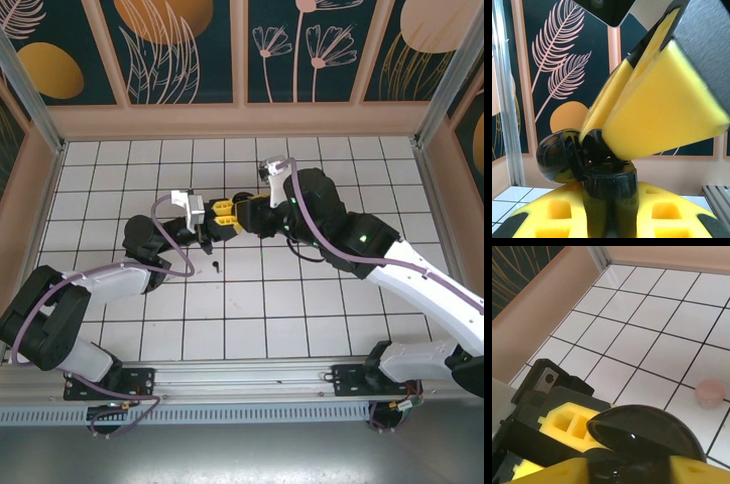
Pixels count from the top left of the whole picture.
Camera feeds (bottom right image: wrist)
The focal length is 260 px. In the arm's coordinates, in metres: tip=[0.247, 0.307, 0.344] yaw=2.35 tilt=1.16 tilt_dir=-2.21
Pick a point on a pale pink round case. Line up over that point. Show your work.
Pale pink round case: pixel (710, 392)
Spot straight below the gripper: (628, 470)
Offset right in the image ≈ 0.038 m
Offset up in the image ≈ 0.218 m
Image right, in the arm's axes = (cos(yaw), sin(yaw)) = (cos(2.35), sin(2.35)) = (-0.703, 0.711)
Image up, in the arm's axes = (-sin(yaw), cos(yaw)) = (-0.711, -0.703)
Move = offset right × image right + offset up × image up = 0.038 × (-0.703, 0.711) + 0.218 × (-0.711, -0.703) = (-0.182, -0.126) m
Goal = tip + move = (0.247, 0.307) + (-0.182, -0.126) = (0.065, 0.181) m
Distance to move = √((-0.182)² + (-0.126)²) = 0.221 m
Already lined up (within 0.02 m)? 0.221 ≥ 0.02, so no
